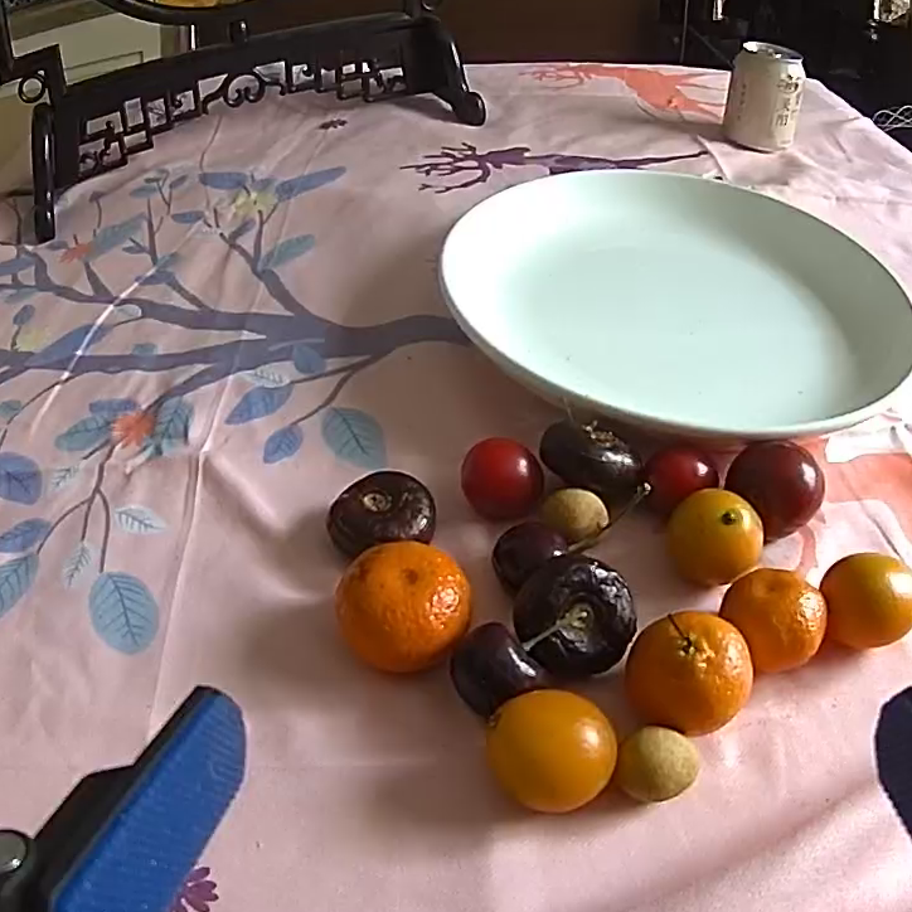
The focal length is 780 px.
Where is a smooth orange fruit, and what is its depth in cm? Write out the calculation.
Pixel: (406, 600)
Endpoints: (335, 607), (471, 607)
Apparent size = 471 - 335 = 136 px
Physical size ≈ 4.5 cm
Distance from the camera = focal length × physical size / apparent size = 780 × 4.5 / 136 = 25.8 cm
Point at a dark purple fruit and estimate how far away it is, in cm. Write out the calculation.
Pixel: (573, 611)
Endpoints: (543, 665), (609, 567)
Apparent size = √((609 - 543)² + (665 - 567)²) = 118 px
Physical size ≈ 3.9 cm
Distance from the camera = focal length × physical size / apparent size = 780 × 3.9 / 118 = 25.8 cm
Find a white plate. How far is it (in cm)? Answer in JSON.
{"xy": [651, 297], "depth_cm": 42.1}
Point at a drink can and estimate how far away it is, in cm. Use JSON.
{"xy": [762, 105], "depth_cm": 59.7}
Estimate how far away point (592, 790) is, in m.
0.211
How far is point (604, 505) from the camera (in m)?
0.296
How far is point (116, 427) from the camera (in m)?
0.332
